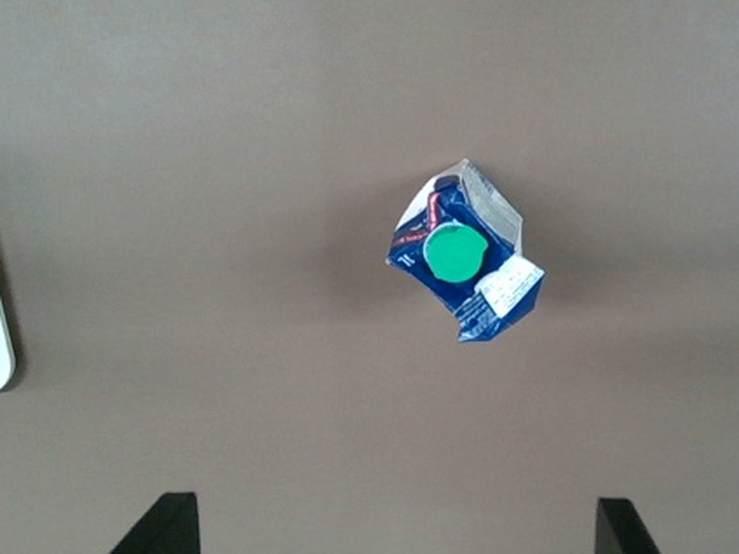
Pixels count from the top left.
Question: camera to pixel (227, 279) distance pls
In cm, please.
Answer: 60.2 centimetres

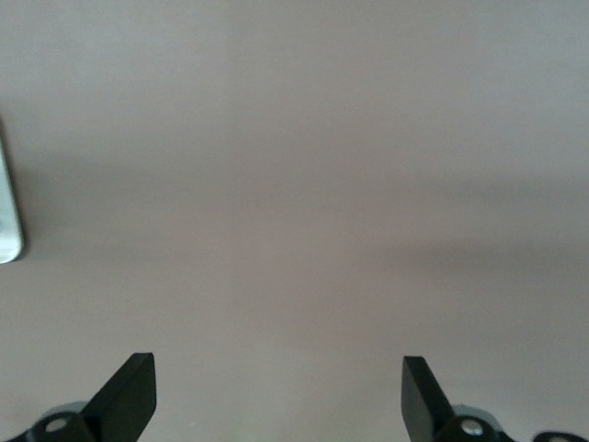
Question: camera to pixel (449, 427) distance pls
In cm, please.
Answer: 10.5 centimetres

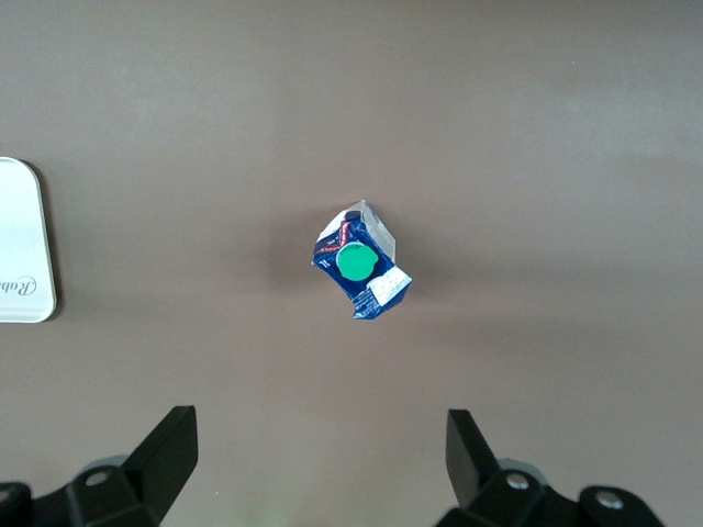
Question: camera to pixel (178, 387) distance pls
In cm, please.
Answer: 61.2 centimetres

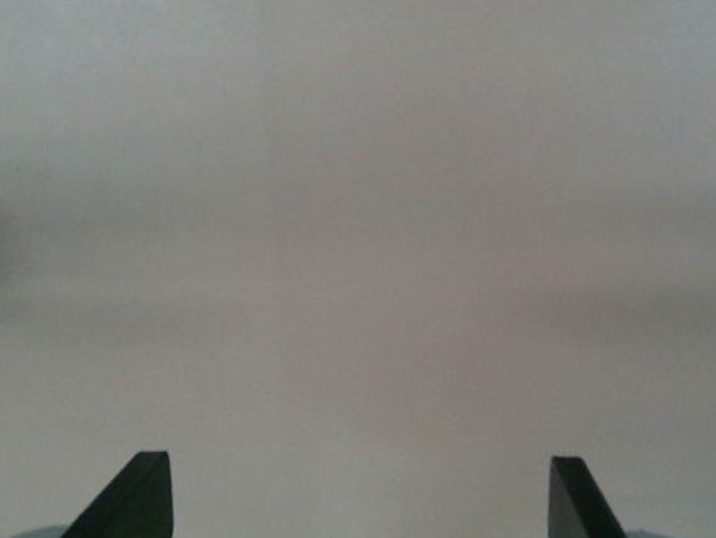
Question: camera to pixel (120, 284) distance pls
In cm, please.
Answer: 60.8 centimetres

